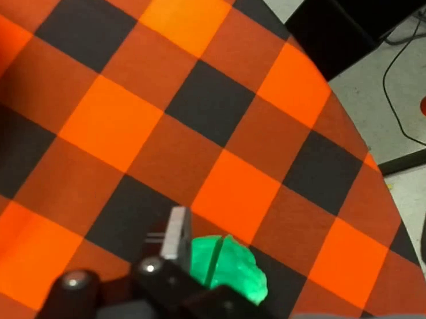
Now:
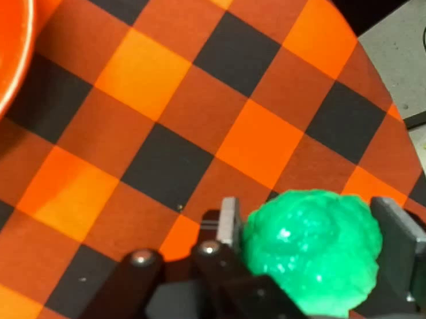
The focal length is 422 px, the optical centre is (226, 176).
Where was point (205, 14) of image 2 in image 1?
[177, 62]
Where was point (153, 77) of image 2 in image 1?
[122, 126]
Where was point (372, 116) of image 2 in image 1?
[349, 166]
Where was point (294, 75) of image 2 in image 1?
[269, 124]
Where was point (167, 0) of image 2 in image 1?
[137, 47]
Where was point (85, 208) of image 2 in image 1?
[44, 270]
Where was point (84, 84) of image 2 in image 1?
[46, 134]
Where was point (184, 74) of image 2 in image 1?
[155, 123]
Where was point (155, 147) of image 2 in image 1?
[124, 201]
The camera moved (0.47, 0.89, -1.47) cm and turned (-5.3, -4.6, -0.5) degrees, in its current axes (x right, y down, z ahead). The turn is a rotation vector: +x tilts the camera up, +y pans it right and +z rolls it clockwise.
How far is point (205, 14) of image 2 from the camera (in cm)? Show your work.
In image 1: (177, 62)
Lens distortion: small
Without the rotation = (177, 62) rotated by (5.3, 4.6, 0.5) degrees = (211, 19)
Disparity in x = 211 - 205 = 6 px, too small to triangulate
Estimated depth ~ 25.8 cm
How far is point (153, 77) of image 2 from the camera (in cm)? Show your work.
In image 1: (122, 126)
Lens distortion: small
Without the rotation = (122, 126) rotated by (5.3, 4.6, 0.5) degrees = (157, 86)
Disparity in y = 86 - 77 = 9 px, too small to triangulate
Estimated depth ~ 25.2 cm
